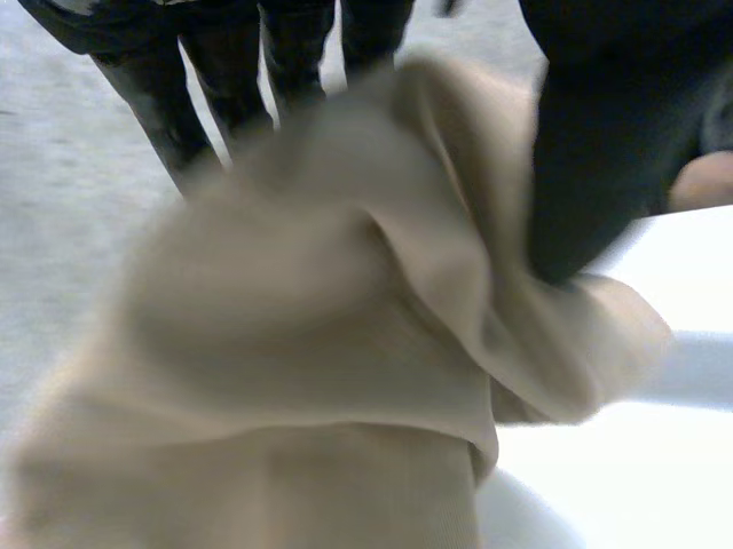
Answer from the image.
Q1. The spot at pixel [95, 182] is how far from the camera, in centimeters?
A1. Depth: 58.3 centimeters.

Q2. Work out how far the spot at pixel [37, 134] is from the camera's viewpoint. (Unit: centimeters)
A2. Roughly 54.7 centimeters from the viewpoint.

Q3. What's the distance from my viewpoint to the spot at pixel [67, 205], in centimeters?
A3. Approximately 56.2 centimeters.

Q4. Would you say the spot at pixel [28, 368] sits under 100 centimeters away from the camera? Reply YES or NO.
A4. YES

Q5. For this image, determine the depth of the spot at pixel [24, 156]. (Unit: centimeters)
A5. I'd estimate 53.9 centimeters.

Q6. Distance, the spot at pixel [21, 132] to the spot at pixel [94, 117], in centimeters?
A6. 8.4 centimeters

